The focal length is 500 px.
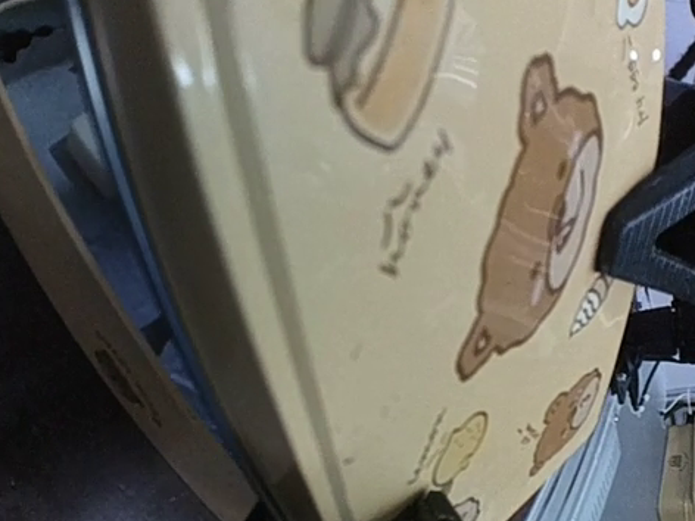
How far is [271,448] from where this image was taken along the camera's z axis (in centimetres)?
6.6

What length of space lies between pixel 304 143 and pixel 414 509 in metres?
0.080

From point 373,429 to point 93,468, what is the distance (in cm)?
10.0

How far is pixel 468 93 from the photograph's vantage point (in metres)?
0.063

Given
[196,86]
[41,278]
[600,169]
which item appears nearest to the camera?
[196,86]

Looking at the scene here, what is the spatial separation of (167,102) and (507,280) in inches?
2.53

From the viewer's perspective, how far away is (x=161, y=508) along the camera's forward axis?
0.448ft

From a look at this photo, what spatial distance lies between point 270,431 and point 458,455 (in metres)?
0.051

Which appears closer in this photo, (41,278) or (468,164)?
(468,164)

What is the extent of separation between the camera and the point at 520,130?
72 millimetres

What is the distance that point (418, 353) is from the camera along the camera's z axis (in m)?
0.075

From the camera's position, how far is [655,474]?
24.33 inches

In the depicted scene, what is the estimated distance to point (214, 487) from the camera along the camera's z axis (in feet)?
0.411

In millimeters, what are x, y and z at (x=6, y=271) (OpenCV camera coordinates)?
(-97, 3, 119)

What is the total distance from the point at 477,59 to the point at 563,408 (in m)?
0.109

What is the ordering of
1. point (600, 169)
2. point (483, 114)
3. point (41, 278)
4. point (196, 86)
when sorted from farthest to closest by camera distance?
point (41, 278) → point (600, 169) → point (483, 114) → point (196, 86)

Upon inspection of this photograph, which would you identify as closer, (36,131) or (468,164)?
(468,164)

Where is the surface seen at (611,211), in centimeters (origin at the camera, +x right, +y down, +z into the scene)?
(6.1, -1.1, 10.3)

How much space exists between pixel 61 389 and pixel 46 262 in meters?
0.041

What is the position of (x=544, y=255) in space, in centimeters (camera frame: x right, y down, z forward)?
(3.7, -0.1, 9.0)

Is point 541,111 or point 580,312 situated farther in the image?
point 580,312

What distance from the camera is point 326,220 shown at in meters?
0.055

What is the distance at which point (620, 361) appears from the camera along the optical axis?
48.8cm
